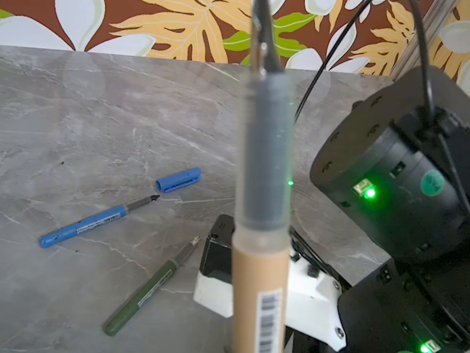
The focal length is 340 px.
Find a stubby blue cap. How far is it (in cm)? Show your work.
Pixel: (178, 179)
Endpoints: (156, 188), (201, 173)
Size in the image = sqrt((201 - 156)^2 + (188 - 173)^2) = 47 px
Physical size: about 5.7 cm
Depth = focal length * physical size / size in the image = 340 * 5.7 / 47 = 41.2 cm
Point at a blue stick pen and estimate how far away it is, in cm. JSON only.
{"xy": [96, 224], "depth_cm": 33.7}
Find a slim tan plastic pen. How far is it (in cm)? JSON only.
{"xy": [261, 282], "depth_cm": 6.2}
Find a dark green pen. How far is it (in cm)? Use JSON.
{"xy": [148, 292], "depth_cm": 30.8}
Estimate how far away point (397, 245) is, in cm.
15.5
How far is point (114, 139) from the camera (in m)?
0.42
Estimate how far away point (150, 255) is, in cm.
34.0
